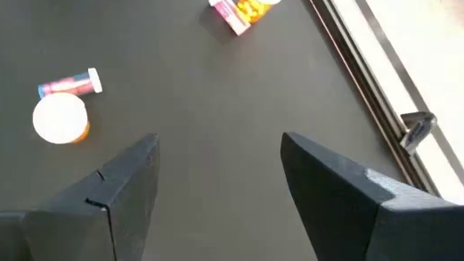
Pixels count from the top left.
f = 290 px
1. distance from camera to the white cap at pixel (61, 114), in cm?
26.5 centimeters, roughly.
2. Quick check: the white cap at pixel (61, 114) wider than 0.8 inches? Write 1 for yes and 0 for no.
1
